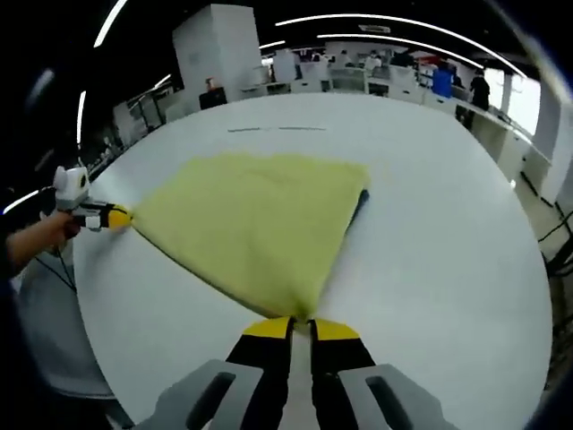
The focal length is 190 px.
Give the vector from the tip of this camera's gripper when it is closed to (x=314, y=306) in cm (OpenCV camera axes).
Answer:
(0.1, -0.4, -0.8)

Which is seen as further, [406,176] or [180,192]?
[180,192]

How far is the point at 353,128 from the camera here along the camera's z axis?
0.365 m

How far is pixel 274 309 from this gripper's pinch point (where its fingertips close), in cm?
2.8

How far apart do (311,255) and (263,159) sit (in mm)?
207

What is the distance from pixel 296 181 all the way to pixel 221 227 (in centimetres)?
10.6

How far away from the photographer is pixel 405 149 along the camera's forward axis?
287mm

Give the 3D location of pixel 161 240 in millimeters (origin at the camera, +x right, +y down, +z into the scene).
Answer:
(-179, 13, 205)

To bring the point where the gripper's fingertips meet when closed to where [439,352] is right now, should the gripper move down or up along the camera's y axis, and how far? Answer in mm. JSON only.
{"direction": "down", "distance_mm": 37}

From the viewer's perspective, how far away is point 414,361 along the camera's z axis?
93mm

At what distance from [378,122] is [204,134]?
532 millimetres

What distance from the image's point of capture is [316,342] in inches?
3.15

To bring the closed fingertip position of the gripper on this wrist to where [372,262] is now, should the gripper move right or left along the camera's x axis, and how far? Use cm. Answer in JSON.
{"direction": "right", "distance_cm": 5.4}

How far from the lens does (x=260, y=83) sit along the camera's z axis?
6.585 feet

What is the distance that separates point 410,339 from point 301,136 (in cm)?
38.1

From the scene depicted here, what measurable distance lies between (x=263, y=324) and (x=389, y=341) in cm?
9.1

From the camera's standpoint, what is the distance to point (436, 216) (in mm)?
177

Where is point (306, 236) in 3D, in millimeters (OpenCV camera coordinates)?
(8, 5, 164)

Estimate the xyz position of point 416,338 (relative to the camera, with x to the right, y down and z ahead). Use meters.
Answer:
(0.089, 0.080, 0.104)

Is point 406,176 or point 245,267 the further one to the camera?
point 406,176

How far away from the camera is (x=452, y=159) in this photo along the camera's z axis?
0.843ft

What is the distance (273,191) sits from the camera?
0.728ft

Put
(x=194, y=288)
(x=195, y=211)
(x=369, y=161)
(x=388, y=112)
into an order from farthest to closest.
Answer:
(x=388, y=112), (x=369, y=161), (x=195, y=211), (x=194, y=288)

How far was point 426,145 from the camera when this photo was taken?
29.7cm

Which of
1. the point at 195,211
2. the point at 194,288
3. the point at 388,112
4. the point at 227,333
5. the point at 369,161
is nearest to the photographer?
the point at 227,333

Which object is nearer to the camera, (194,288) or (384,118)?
(194,288)

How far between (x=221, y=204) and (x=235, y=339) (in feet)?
0.532
